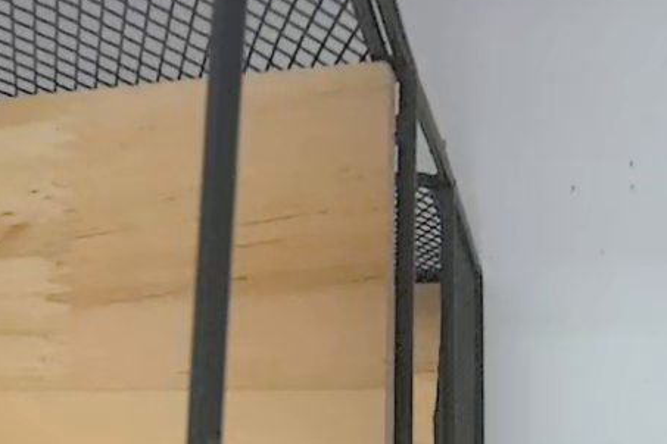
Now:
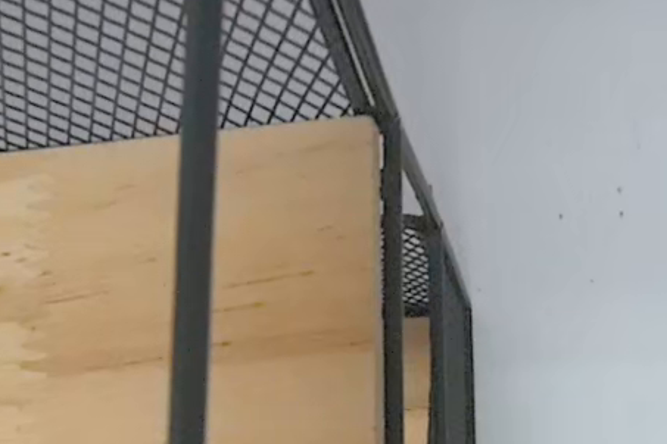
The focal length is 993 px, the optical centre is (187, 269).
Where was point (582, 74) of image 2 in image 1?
[597, 49]
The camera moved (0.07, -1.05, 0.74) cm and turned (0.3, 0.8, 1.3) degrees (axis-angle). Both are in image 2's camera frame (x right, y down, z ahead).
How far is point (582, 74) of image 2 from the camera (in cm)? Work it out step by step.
In image 1: (597, 49)
Lens distortion: small, but non-square pixels can throw off triangulation
Depth ~ 34.3 cm
